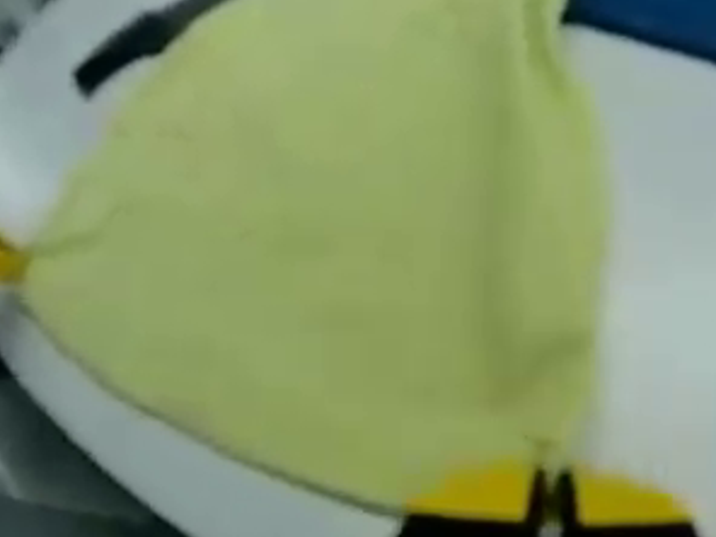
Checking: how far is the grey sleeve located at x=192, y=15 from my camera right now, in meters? 0.413 meters.
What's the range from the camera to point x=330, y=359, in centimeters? 16.1 centimeters.
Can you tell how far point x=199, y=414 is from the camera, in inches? 7.2 inches.
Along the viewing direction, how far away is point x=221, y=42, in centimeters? 34.8 centimeters.
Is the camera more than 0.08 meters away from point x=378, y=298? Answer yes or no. Yes.
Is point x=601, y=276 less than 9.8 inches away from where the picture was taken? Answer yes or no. Yes.
